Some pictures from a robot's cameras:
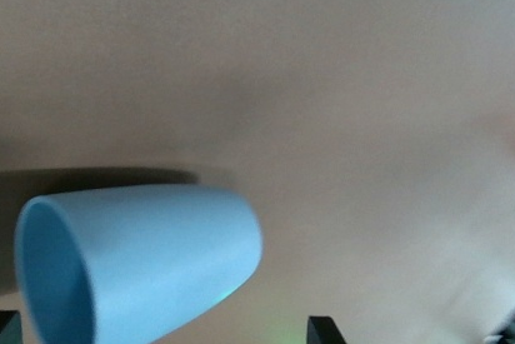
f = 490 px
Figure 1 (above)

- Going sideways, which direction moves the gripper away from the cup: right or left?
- right
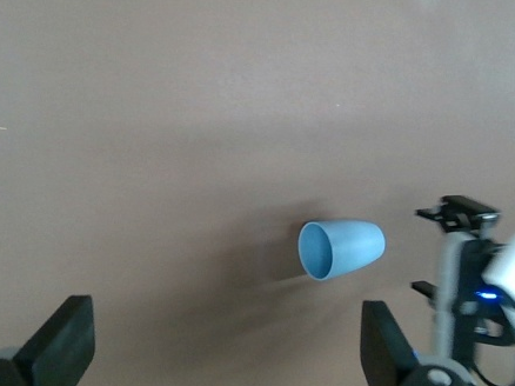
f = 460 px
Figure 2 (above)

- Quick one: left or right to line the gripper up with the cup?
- right
